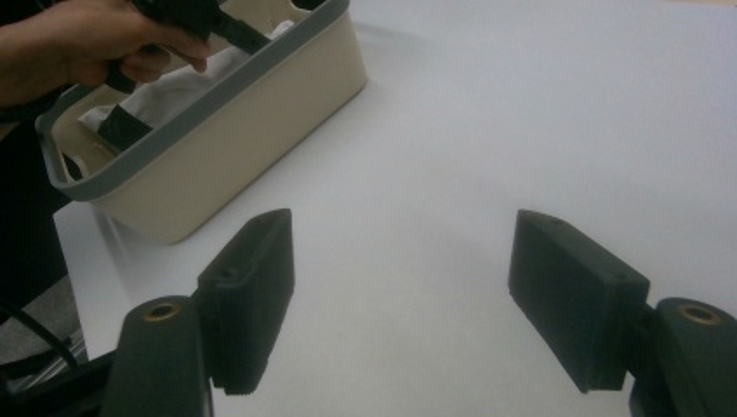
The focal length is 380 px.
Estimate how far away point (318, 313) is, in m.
0.231
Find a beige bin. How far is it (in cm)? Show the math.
Location: (160, 186)
Endpoints: (68, 195), (355, 38)
Size in the image = √((355 - 68)² + (195 - 38)²) = 327 px
Real size ≈ 24.4 cm
Depth = focal length × real size / size in the image = 380 × 24.4 / 327 = 28.4 cm
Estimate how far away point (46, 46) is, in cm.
28.6
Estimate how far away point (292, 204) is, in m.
0.297
